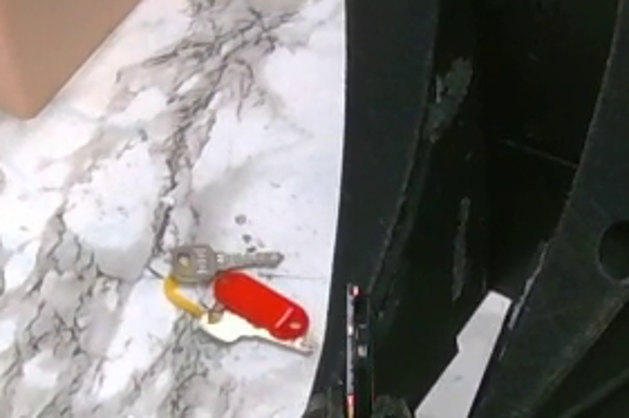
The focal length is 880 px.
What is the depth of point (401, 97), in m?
0.15
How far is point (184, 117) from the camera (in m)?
0.47
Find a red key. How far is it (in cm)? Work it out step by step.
Location: (242, 291)
Edge pixels: (216, 279), (307, 332)
Size in pixels = sqrt((307 - 216)**2 + (332 - 279)**2) = 105 px
Actual size ~ 5.0 cm
Depth = focal length * actual size / size in pixels = 880 * 5.0 / 105 = 41.9 cm
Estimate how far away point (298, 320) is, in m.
0.41
